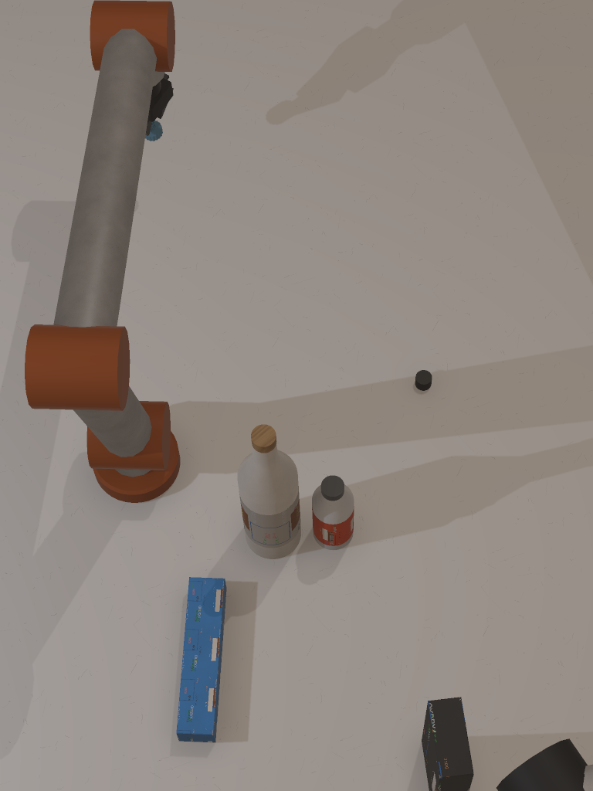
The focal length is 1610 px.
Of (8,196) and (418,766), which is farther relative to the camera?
(8,196)

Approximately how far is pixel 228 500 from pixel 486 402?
1.270 ft

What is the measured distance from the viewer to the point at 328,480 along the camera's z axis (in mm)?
2055

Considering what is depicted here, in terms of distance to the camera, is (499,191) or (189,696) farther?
(499,191)

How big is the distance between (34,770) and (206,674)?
9.77 inches

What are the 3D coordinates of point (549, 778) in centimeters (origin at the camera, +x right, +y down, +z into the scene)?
(26.3, 39.8, 168.1)

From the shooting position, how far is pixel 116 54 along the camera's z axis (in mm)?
2040

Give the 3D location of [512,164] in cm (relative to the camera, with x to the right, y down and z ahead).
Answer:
(32.8, -35.2, 245.4)

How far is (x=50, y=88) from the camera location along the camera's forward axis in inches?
100.12

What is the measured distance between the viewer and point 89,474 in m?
2.233

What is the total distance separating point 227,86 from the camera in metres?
2.535

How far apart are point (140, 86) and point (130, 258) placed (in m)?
0.423

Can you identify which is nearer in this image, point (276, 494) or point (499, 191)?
point (276, 494)

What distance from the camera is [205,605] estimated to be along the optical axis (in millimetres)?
2101

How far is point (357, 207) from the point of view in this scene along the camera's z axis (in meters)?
2.425

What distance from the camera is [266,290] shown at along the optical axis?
7.751ft

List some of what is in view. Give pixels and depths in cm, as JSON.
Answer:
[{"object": "box", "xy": [201, 660], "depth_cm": 206.6}]

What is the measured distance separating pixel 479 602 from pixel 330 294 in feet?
1.687
